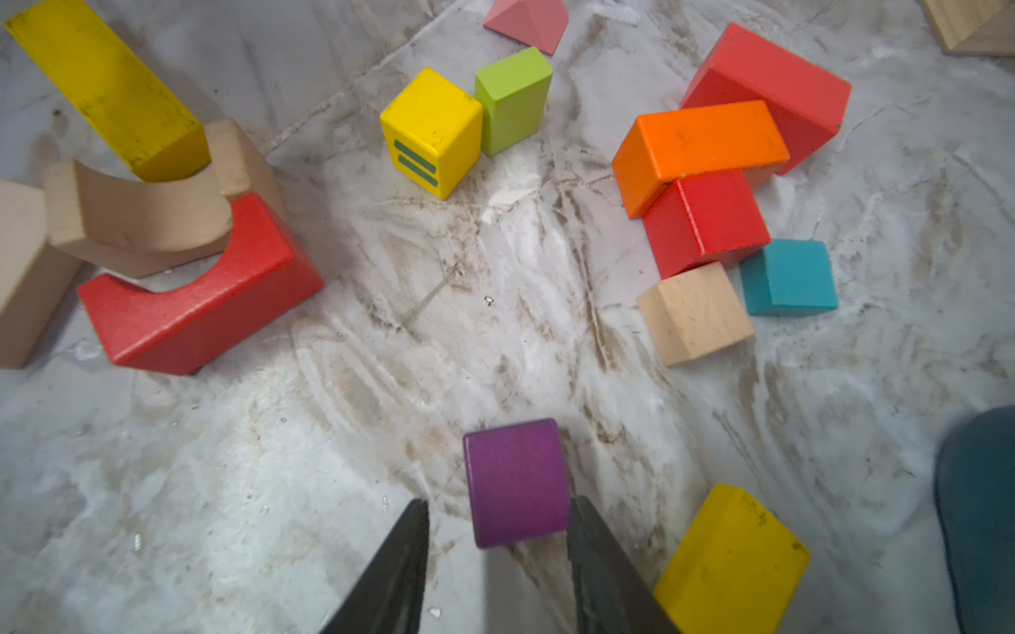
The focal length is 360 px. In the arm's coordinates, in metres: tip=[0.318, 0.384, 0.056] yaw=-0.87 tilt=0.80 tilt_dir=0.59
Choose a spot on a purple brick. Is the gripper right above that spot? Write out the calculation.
Purple brick: pixel (516, 472)
Spot straight below the gripper: (500, 513)
Offset right in the picture ≈ 0.005 m
Offset up in the picture ≈ 0.010 m
Picture right, in the arm's axes = (cos(yaw), sin(yaw)) = (cos(-0.87), sin(-0.87)) = (0.645, -0.764)
Picture up, in the arm's axes = (-sin(yaw), cos(yaw)) = (0.764, 0.645)
Move = offset right × picture right + offset up × picture up = 0.005 × (0.645, -0.764) + 0.010 × (0.764, 0.645) = (0.011, 0.003) m
Target = tip + move = (0.318, 0.384) + (0.011, 0.003) = (0.329, 0.387) m
Length of the move = √(0.011² + 0.003²) = 0.011 m
Lined up (within 0.02 m)? 0.011 < 0.02, so yes
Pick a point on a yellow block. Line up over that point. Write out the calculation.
Yellow block: pixel (735, 571)
Spot straight below the gripper: (500, 513)
Offset right in the picture ≈ 0.079 m
Offset up in the picture ≈ -0.018 m
Picture right, in the arm's axes = (cos(yaw), sin(yaw)) = (cos(-0.87), sin(-0.87)) = (0.645, -0.764)
Picture up, in the arm's axes = (-sin(yaw), cos(yaw)) = (0.764, 0.645)
Move = offset right × picture right + offset up × picture up = 0.079 × (0.645, -0.764) + (-0.018) × (0.764, 0.645) = (0.037, -0.072) m
Target = tip + move = (0.318, 0.384) + (0.037, -0.072) = (0.355, 0.312) m
Length of the move = √(0.037² + (-0.072)²) = 0.081 m
Lined up before the move (within 0.02 m)? 0.081 ≥ 0.02, so no
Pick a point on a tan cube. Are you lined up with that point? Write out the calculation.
Tan cube: pixel (692, 309)
Spot straight below the gripper: (500, 513)
Offset right in the picture ≈ 0.073 m
Offset up in the picture ≈ 0.063 m
Picture right, in the arm's axes = (cos(yaw), sin(yaw)) = (cos(-0.87), sin(-0.87)) = (0.645, -0.764)
Picture up, in the arm's axes = (-sin(yaw), cos(yaw)) = (0.764, 0.645)
Move = offset right × picture right + offset up × picture up = 0.073 × (0.645, -0.764) + 0.063 × (0.764, 0.645) = (0.095, -0.015) m
Target = tip + move = (0.318, 0.384) + (0.095, -0.015) = (0.413, 0.369) m
Length of the move = √(0.095² + (-0.015)²) = 0.096 m
Lined up (within 0.02 m)? 0.096 ≥ 0.02, so no
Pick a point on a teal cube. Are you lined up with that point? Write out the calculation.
Teal cube: pixel (787, 273)
Spot straight below the gripper: (500, 513)
Offset right in the picture ≈ 0.120 m
Offset up in the picture ≈ 0.080 m
Picture right, in the arm's axes = (cos(yaw), sin(yaw)) = (cos(-0.87), sin(-0.87)) = (0.645, -0.764)
Picture up, in the arm's axes = (-sin(yaw), cos(yaw)) = (0.764, 0.645)
Move = offset right × picture right + offset up × picture up = 0.120 × (0.645, -0.764) + 0.080 × (0.764, 0.645) = (0.139, -0.040) m
Target = tip + move = (0.318, 0.384) + (0.139, -0.040) = (0.457, 0.344) m
Length of the move = √(0.139² + (-0.040)²) = 0.145 m
Lined up (within 0.02 m)? 0.145 ≥ 0.02, so no
